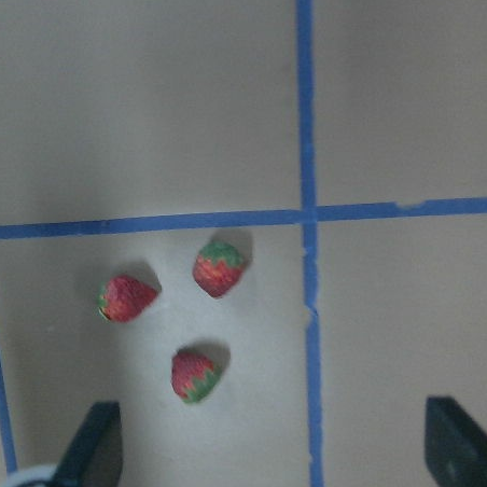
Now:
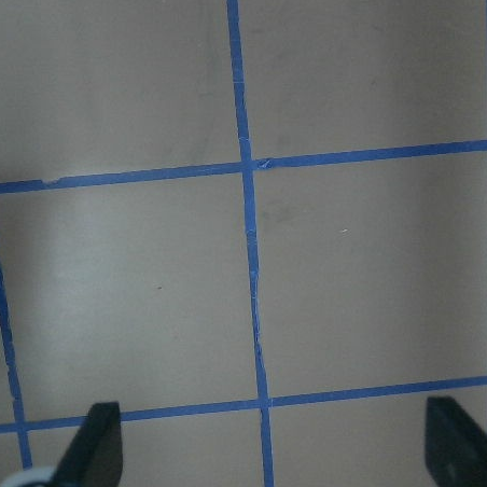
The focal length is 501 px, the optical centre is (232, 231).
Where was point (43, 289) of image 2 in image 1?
[377, 359]
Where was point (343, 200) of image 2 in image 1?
out of view
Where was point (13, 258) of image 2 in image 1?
[339, 312]
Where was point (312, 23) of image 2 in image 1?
out of view
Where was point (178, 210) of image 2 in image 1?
out of view
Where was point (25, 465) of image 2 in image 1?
out of view
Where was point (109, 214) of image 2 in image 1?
out of view
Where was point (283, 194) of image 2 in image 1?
out of view
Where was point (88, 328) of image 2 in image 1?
hidden
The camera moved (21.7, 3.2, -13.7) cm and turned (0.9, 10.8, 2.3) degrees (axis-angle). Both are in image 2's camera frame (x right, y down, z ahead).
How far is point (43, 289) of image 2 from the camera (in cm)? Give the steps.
Same point in image 1: (377, 359)
Lens distortion: small
Corrected for the turn = (377, 359) rotated by (-0.9, -10.8, -2.3) degrees = (284, 359)
Parallax in x = 284 - 43 = 241 px
Pixels from centre = 284 - 232 = 52 px
Depth = (focal length * move right - pixels from centre * move ahead) / parallax = (501 * 21.7 - 52 * (-13.7)) / 241 = (10871.7 - (-712.4)) / 241 = 11584.1 / 241 = 48.1 cm
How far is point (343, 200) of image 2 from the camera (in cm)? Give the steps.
Same point in image 1: out of view, so can't triangulate
Depth: about 47.6 cm
